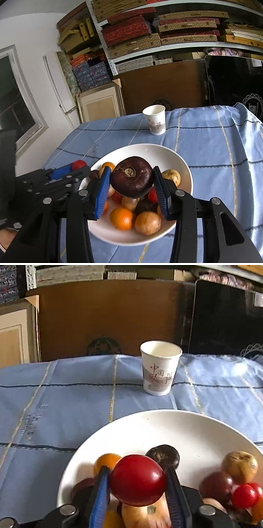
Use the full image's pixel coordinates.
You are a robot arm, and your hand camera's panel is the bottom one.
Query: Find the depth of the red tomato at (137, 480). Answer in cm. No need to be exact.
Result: roughly 11 cm
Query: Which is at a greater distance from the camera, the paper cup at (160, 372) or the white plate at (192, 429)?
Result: the paper cup
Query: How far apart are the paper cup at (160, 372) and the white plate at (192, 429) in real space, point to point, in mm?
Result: roughly 117 mm
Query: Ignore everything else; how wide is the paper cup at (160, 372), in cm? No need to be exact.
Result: roughly 6 cm
